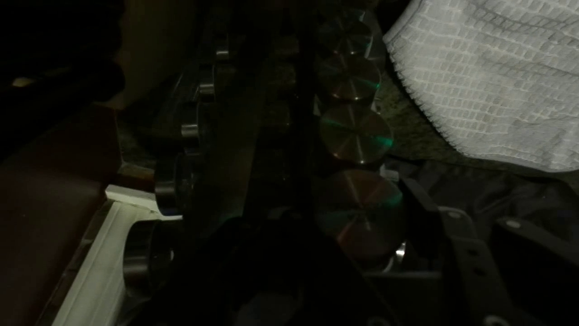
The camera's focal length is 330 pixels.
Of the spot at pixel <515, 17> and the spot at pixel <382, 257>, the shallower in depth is the spot at pixel <382, 257>.
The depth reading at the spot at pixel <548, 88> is 17.0 in.
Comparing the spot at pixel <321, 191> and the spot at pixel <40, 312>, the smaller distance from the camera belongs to the spot at pixel <321, 191>.
